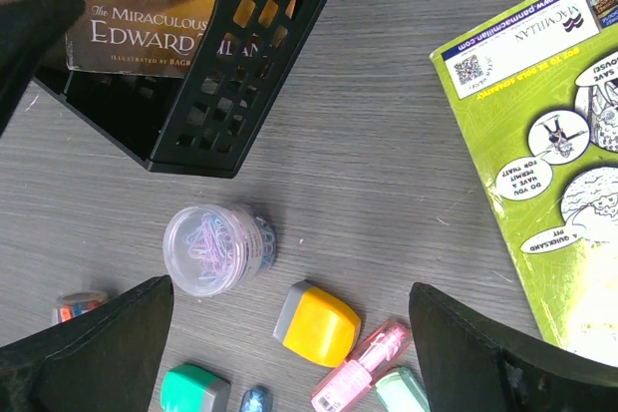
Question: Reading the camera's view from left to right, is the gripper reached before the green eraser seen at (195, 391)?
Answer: No.

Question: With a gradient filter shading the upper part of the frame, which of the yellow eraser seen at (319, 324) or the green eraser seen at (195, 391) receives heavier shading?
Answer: The yellow eraser.

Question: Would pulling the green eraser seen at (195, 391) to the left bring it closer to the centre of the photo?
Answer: No.

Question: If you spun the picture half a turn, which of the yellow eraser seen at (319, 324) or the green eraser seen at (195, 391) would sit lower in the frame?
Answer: The yellow eraser.

